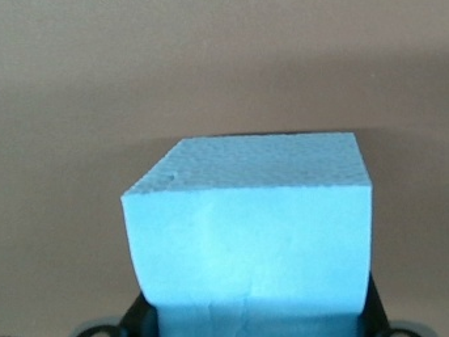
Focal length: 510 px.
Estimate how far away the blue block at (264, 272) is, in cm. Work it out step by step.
Physical size ≈ 5.7 cm
Edges: (136, 274), (368, 271)
Size in the image = √((368 − 136)² + (274 − 271)²) = 232 px
Depth = focal length × physical size ÷ size in the image = 510 × 5.7 ÷ 232 = 12.5 cm
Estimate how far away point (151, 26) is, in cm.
19.3
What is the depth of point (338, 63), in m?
0.194
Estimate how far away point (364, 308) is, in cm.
13.1
